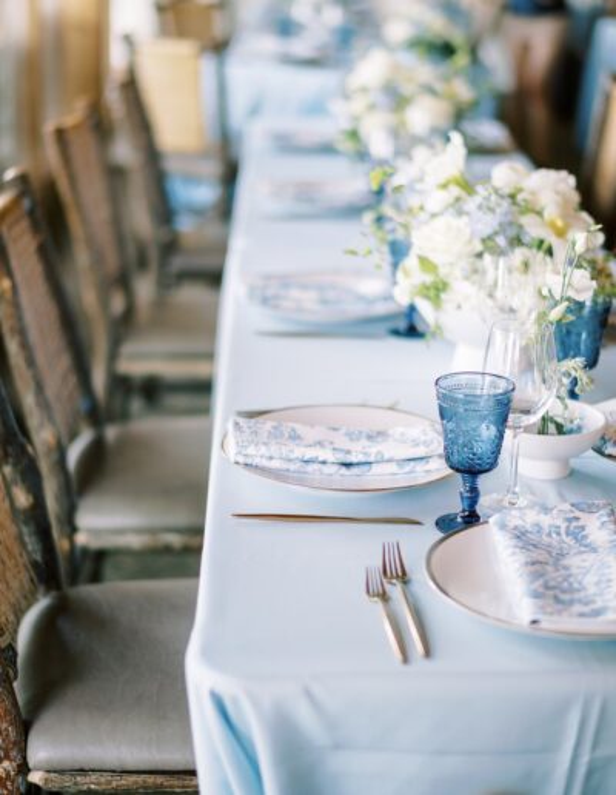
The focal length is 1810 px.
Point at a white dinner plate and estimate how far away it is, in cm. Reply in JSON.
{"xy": [351, 422], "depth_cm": 226.4}
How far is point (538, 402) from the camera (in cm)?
202.4
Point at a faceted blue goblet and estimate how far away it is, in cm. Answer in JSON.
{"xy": [472, 433], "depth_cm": 197.1}
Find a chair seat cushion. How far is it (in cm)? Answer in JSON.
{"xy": [108, 677], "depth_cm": 224.8}
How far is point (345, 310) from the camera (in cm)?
272.4
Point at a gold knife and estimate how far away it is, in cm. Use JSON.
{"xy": [325, 518], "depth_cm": 202.7}
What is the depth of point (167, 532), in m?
2.766
